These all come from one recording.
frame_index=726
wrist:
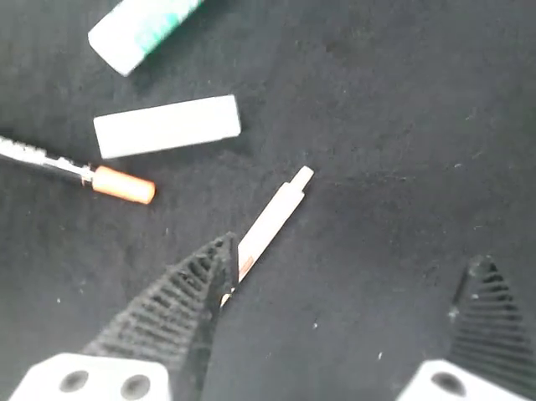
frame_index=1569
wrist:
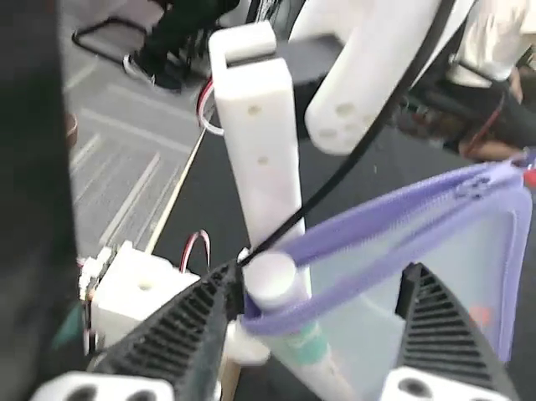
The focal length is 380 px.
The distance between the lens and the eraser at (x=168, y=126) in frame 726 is 6.5 inches.
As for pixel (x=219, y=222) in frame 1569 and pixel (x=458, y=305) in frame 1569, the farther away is pixel (x=219, y=222) in frame 1569.
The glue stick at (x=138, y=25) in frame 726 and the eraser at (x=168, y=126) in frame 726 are 1.7 inches apart.
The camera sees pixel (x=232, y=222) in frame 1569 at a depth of 14.6 inches.
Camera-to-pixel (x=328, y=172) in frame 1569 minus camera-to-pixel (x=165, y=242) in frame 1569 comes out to 5.7 inches.
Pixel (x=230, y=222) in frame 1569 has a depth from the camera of 14.6 inches.
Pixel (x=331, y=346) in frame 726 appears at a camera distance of 7.1 inches.
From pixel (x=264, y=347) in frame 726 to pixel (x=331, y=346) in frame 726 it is 1.3 inches.
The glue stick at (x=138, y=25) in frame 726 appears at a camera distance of 6.2 inches.
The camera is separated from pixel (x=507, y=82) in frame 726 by 6.5 inches.
